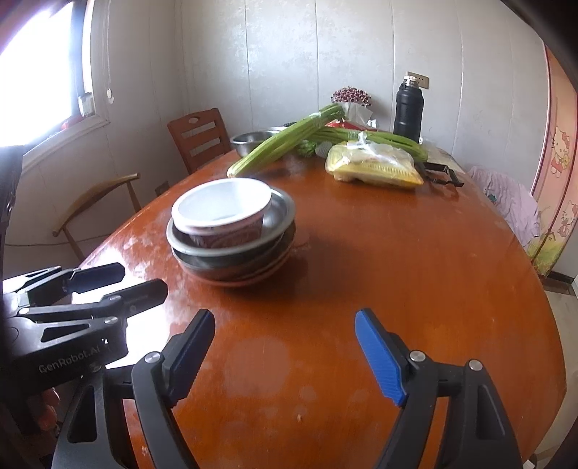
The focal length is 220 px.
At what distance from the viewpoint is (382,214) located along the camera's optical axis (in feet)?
1.160

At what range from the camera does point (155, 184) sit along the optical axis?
1119 millimetres

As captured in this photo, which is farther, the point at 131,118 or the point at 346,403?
the point at 131,118

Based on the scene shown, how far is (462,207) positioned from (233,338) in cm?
52.1

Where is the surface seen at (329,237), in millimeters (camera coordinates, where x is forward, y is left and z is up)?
(309, -60, 21)

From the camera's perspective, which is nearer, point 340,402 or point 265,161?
point 340,402

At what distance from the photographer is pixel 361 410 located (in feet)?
0.455

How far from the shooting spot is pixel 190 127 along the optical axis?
3.263 ft

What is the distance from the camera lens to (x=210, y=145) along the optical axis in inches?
45.96

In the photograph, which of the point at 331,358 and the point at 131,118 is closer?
the point at 331,358

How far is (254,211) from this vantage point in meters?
0.201

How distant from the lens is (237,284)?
215 mm

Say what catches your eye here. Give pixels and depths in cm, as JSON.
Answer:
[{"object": "white paper bowl", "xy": [222, 209], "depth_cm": 27.4}, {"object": "steel bowl", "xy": [278, 217], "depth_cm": 23.7}]

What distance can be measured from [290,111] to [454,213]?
3.447 feet

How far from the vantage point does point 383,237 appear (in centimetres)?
30.5

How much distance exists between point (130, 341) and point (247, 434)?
0.160 metres

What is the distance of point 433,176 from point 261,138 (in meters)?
0.529

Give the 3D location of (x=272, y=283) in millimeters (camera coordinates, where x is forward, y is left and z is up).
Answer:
(249, 16, -36)
